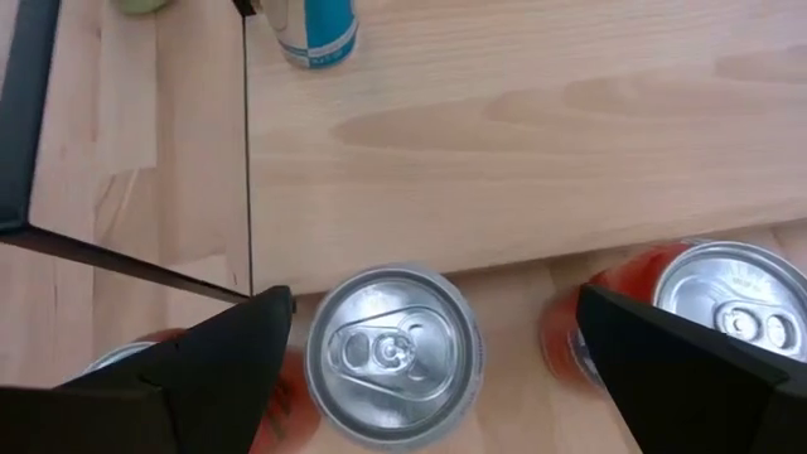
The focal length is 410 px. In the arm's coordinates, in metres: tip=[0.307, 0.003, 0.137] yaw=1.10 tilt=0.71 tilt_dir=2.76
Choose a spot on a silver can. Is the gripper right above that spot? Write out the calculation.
Silver can: at (392, 353)
Where the gripper would land: (438, 314)
Offset right in the picture ~ -0.014 m
Offset up in the picture ~ -0.012 m
Picture right, in the arm's axes = (cos(yaw), sin(yaw)) = (cos(1.10), sin(1.10)) = (0.454, 0.891)
Picture up, in the arm's axes = (-sin(yaw), cos(yaw)) = (-0.891, 0.454)
Move = offset right * picture right + offset up * picture up = -0.014 * (0.454, 0.891) + (-0.012) * (-0.891, 0.454) = (0.004, -0.018) m
New position = tip + move = (0.307, 0.003) + (0.004, -0.018) = (0.311, -0.015) m
Distance to move = sqrt(0.004**2 + (-0.018)**2) = 0.018 m
Lined up (within 0.02 m)? 0.018 < 0.02, so yes
